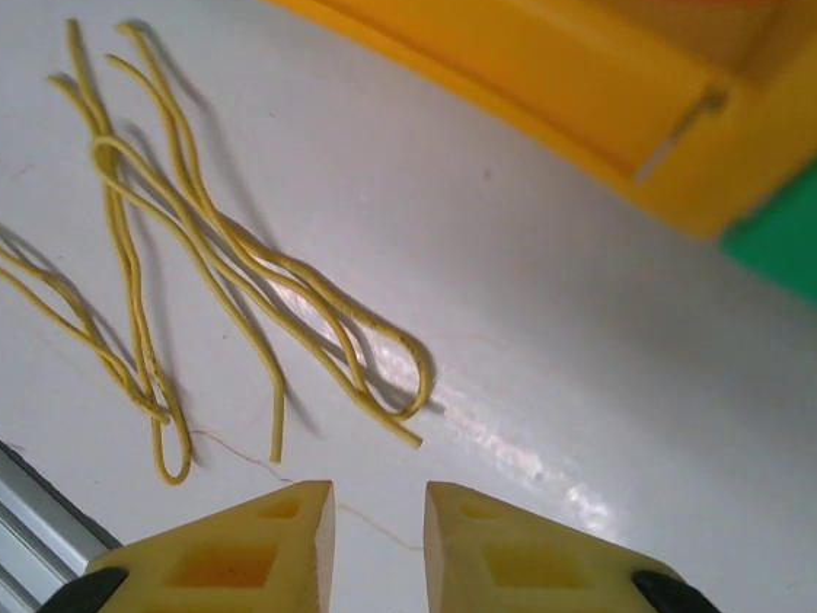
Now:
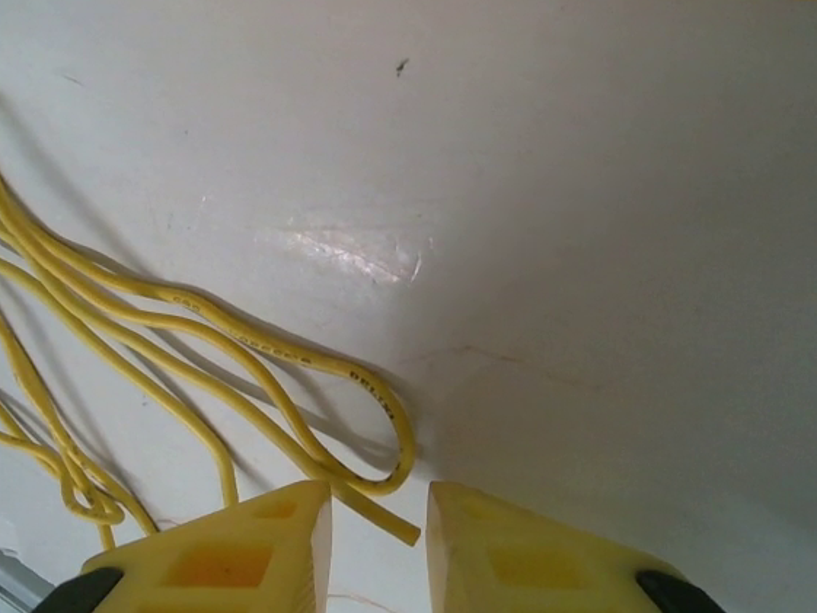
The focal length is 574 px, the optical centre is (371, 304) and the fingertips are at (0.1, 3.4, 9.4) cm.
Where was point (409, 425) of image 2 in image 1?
[431, 379]
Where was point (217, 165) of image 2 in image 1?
[355, 194]
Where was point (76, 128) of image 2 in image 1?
[260, 143]
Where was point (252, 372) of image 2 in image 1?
[334, 327]
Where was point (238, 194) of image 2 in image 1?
[363, 215]
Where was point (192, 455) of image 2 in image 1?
[251, 381]
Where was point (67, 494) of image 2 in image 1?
[130, 394]
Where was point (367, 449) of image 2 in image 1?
[392, 391]
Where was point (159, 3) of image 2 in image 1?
[354, 96]
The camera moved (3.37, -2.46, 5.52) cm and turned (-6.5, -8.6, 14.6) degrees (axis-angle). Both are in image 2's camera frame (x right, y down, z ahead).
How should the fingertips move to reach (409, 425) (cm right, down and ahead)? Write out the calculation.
Same point in image 1: (431, 379)
Lens distortion: small
With the camera's turn undone = (431, 379) rotated by (6.5, 8.6, -14.6) degrees = (528, 286)
Shift in y = 286 − 425 = -139 px
Pixels from centre = 286 − 304 = -18 px
Depth = (focal length × move down − pixels from centre × move ahead) ÷ shift = (574 × (-2.46) − (-18) × 5.52) ÷ (-139) = (-1412.04 − (-99.36)) ÷ (-139) = -1312.68 ÷ (-139) = 9.4 cm
Right of the camera = (x − centre x) × depth ÷ focal length = (409 − 371) × 9.4 ÷ 574 = 0.6 cm
Down from the camera = (y − centre y) × depth ÷ focal length = (425 − 304) × 9.4 ÷ 574 = 2.0 cm
Offset = (right, down, depth) − fingertips = (0.6, 2.0, 9.4) − (0.1, 3.4, 9.4) = (0.5, -1.4, 0.0) cm
If I closed now, would that point be between the fingertips? maybe
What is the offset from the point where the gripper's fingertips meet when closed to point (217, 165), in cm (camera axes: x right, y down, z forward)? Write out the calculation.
Same point in image 1: (355, 194)
Lens distortion: small
With the camera's turn undone = (355, 194) rotated by (6.5, 8.6, -14.6) degrees = (405, 122)
Shift in x = 405 − 217 = 188 px
Pixels from centre = 405 − 371 = 34 px
Depth = (focal length × move right − pixels from centre × move ahead) ÷ shift = (574 × 3.37 − 34 × 5.52) ÷ 188 = (1934.38 − 187.68) ÷ 188 = 1746.7 ÷ 188 = 9.3 cm
Right of the camera = (x − centre x) × depth ÷ focal length = (217 − 371) × 9.3 ÷ 574 = -2.5 cm
Down from the camera = (y − centre y) × depth ÷ focal length = (165 − 304) × 9.3 ÷ 574 = -2.3 cm
Offset = (right, down, depth) − fingertips = (-2.5, -2.3, 9.3) − (0.1, 3.4, 9.4) = (-2.6, -5.7, -0.1) cm
If I closed now, would that point be between the fingertips? no
